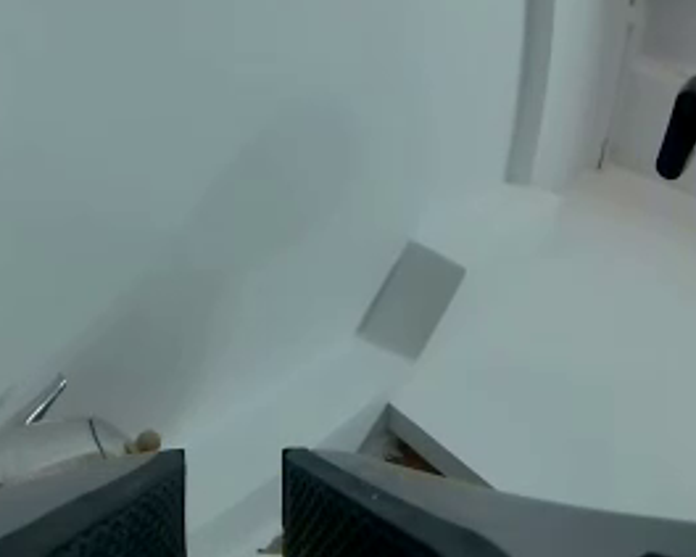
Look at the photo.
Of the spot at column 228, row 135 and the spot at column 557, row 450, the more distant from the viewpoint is the spot at column 557, row 450.
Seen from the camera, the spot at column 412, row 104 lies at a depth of 67.8 cm.
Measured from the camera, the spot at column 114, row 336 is 44.1 cm away.
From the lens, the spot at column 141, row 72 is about 32.9 cm away.
